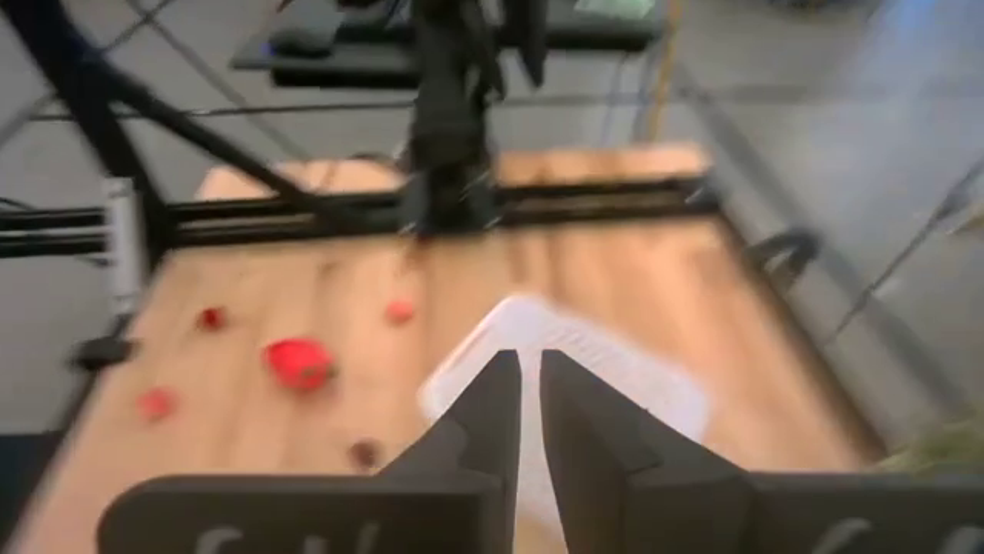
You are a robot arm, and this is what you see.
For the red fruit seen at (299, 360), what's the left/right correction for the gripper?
Looks like 18.8 centimetres left.
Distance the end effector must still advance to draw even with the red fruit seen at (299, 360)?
31.4 centimetres more.
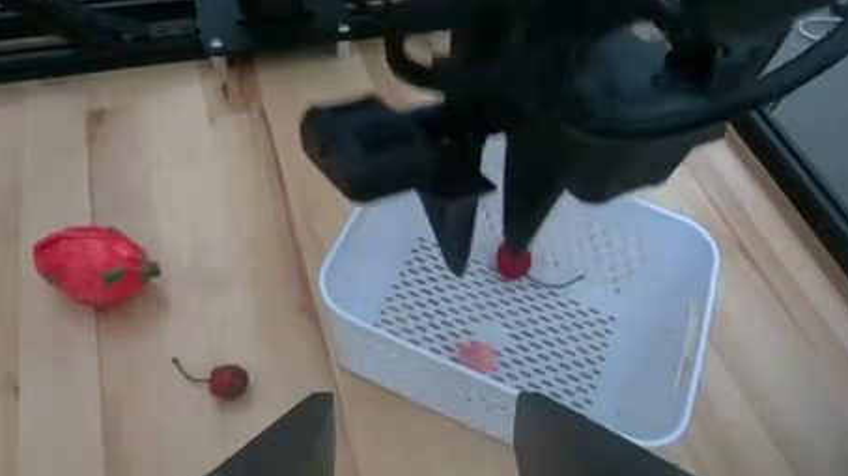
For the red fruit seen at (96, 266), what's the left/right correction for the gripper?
Looks like 17.7 centimetres left.
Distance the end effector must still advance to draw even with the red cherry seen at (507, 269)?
29.4 centimetres more.
